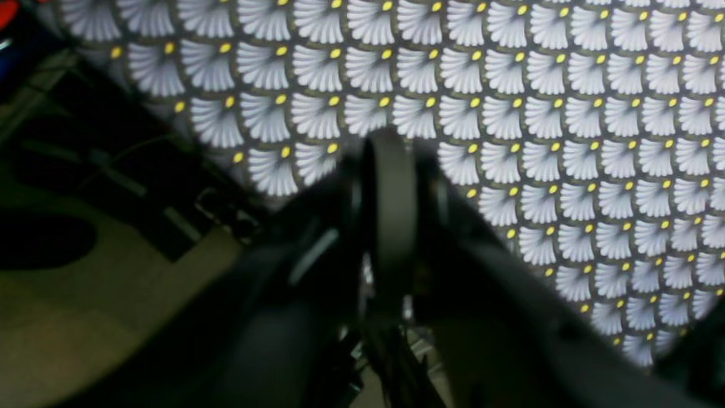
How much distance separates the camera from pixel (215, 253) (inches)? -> 39 inches from the camera.
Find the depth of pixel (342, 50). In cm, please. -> Roughly 24 centimetres from the viewpoint.
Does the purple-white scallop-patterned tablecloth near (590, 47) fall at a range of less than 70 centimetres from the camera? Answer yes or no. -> Yes
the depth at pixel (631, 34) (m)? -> I'd say 0.27 metres.
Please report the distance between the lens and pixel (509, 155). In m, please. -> That's 0.27 metres.
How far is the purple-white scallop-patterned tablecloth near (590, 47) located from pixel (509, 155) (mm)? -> I get 85 millimetres.
